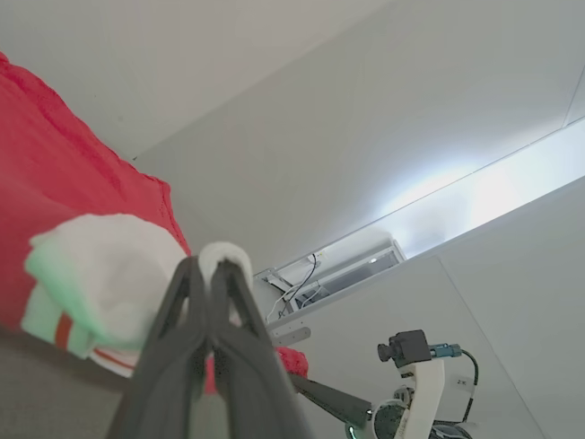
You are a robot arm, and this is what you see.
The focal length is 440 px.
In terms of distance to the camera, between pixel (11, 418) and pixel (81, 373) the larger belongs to pixel (81, 373).
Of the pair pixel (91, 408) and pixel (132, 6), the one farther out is pixel (132, 6).
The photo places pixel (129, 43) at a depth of 61.1 cm.
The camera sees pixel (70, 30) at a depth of 55.9 cm.
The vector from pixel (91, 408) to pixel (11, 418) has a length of 6.1 cm.
